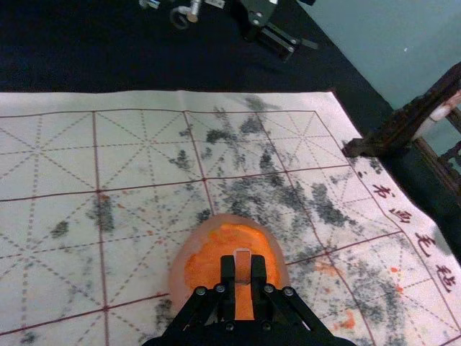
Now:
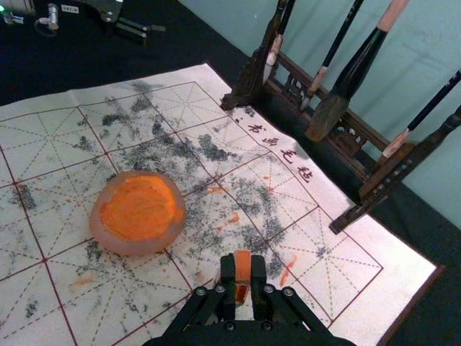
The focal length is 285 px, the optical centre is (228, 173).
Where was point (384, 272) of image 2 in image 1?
out of view
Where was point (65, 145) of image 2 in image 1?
[162, 156]
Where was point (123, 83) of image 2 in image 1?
[237, 95]
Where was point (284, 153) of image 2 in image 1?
[419, 239]
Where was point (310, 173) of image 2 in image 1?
[452, 278]
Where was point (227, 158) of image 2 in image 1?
[343, 223]
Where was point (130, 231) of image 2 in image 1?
hidden
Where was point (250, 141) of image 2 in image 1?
[374, 207]
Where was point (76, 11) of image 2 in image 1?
[221, 5]
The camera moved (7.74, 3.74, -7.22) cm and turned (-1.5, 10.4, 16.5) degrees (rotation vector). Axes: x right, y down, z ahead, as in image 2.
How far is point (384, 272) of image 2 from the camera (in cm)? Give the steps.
In image 1: out of view, so can't triangulate
Depth ≈ 32.0 cm
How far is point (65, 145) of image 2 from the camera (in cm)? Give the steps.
In image 1: (162, 156)
Lens distortion: small
Corrected for the turn = (162, 156) rotated by (1.5, -10.4, -16.5) degrees = (102, 176)
Parallax in x = 102 - 65 = 37 px
Pixels from centre = 102 - 228 = -126 px
Depth = (focal length * move right - pixels from centre * move ahead) / parallax = (285 * 7.74 - (-126) * (-7.22)) / 37 = (2205.9 - 909.72) / 37 = 1296.18 / 37 = 35.0 cm
